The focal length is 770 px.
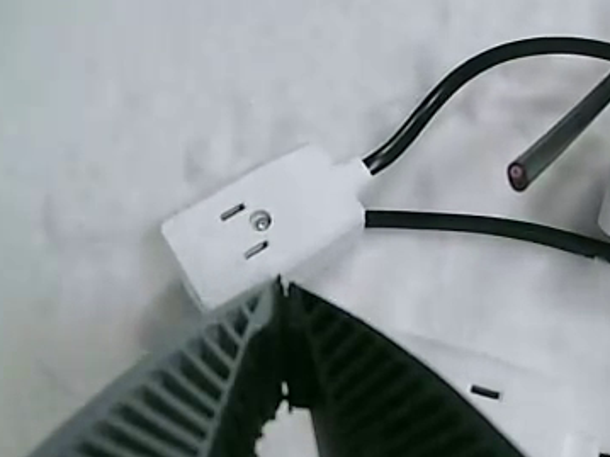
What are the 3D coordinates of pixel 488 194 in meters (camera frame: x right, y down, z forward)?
(0.045, -0.008, 0.190)

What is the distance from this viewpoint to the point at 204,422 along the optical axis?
0.098 metres

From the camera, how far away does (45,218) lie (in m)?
0.218

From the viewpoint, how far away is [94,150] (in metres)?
0.220

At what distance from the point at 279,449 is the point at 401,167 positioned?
2.92 inches

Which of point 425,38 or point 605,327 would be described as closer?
point 605,327

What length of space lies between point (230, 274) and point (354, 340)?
0.061 m

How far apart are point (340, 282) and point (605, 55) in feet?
0.282

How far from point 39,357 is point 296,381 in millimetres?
109

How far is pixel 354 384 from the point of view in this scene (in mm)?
107

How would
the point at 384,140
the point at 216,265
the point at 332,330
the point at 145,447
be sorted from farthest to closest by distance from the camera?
the point at 384,140, the point at 216,265, the point at 332,330, the point at 145,447

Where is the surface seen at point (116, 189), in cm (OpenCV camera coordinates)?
(-5.2, -1.1, 21.5)

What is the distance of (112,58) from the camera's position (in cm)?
22.7

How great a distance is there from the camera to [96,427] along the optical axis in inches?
3.84

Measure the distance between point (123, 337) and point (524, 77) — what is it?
4.83 inches

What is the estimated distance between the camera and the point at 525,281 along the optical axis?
0.183 meters

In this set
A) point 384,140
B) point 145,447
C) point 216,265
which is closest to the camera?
point 145,447

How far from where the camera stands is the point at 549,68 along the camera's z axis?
194mm

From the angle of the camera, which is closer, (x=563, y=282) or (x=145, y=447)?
(x=145, y=447)

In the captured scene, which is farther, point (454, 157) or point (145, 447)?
point (454, 157)

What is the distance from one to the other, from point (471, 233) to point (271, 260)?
51mm

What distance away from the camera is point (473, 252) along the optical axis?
18.8 cm

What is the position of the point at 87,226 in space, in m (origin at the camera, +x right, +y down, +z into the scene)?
(-0.060, -0.001, 0.214)
